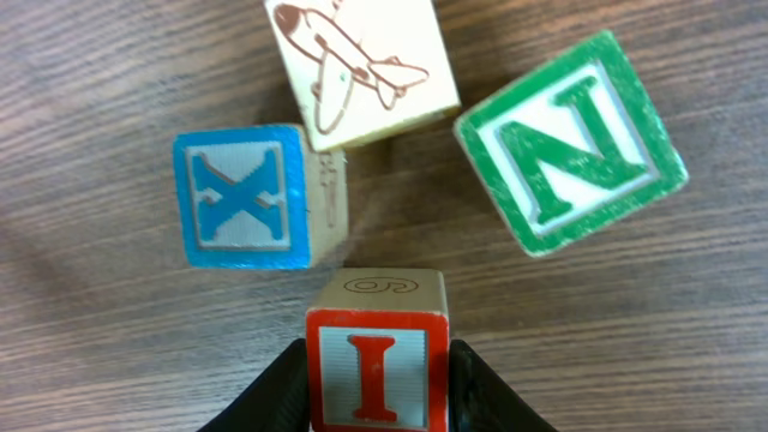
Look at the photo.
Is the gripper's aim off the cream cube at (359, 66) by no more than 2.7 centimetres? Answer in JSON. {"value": false}
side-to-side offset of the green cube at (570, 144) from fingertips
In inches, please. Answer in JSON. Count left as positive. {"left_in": -1.3}
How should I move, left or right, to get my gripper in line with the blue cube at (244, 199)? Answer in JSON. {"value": "left"}
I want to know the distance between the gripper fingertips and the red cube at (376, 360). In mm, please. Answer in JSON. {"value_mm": 15}
